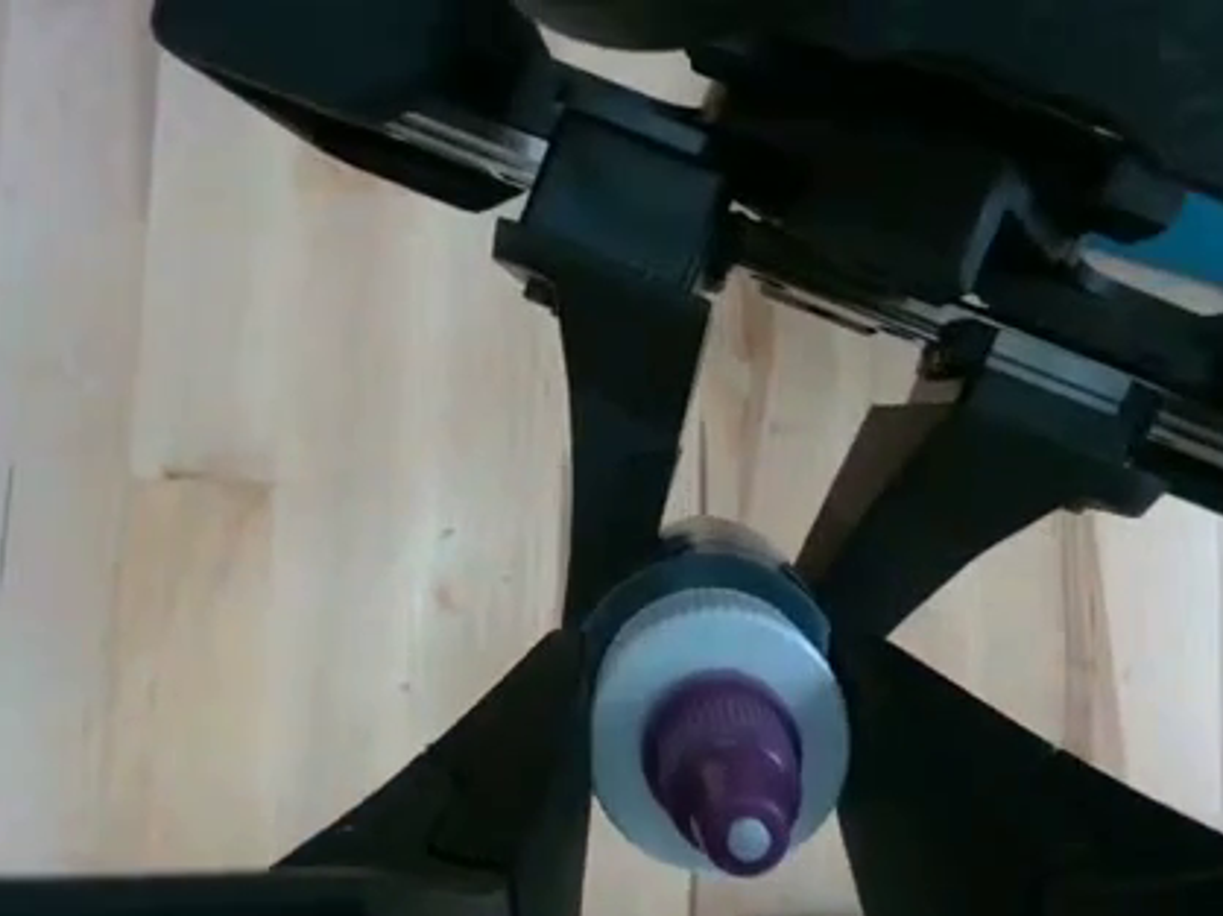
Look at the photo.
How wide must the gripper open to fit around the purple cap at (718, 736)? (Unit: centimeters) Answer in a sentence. The purple cap at (718, 736) is roughly 1.7 centimeters across.
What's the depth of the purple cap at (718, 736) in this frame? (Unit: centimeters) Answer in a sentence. The estimated depth of the purple cap at (718, 736) from the camera is 8.6 centimeters.
